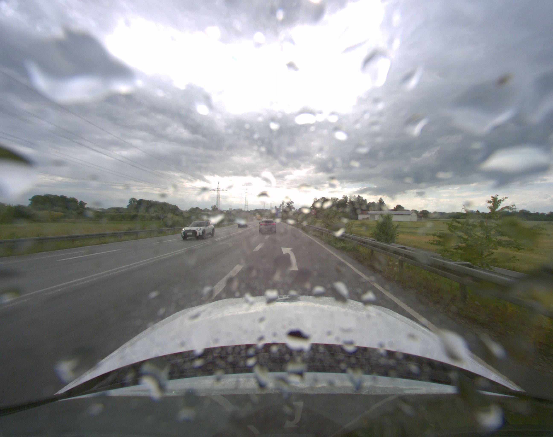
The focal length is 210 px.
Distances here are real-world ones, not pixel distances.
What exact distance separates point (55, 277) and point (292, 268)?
6588mm

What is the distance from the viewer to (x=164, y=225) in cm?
6105

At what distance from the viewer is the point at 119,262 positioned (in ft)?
25.5

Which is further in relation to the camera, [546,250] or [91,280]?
[546,250]

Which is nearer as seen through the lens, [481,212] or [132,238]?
[481,212]

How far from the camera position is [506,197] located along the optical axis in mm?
10860

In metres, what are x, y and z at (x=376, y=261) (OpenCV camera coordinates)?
(3.35, 1.54, 7.26)

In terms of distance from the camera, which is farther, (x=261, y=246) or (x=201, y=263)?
(x=261, y=246)

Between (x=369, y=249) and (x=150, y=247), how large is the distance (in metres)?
11.9

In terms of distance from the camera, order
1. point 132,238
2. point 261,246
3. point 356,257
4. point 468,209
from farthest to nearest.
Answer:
1. point 132,238
2. point 468,209
3. point 261,246
4. point 356,257

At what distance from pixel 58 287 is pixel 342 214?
4315 cm

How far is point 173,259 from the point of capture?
26.1 feet

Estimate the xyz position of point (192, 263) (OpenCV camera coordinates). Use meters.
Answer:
(-3.06, 1.60, 7.21)

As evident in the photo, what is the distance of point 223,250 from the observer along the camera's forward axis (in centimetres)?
1041

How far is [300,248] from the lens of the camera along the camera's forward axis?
1024 cm

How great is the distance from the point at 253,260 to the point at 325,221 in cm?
3733

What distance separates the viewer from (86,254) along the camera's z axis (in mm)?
10050

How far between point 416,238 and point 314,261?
46.2m

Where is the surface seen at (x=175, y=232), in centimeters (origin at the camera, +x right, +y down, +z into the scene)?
(-1332, 189, 2619)

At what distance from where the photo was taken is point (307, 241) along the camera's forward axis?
13.0m

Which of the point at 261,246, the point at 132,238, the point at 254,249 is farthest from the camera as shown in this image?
the point at 132,238

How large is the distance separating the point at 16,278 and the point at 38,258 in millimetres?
4649

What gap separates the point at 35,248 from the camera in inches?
448
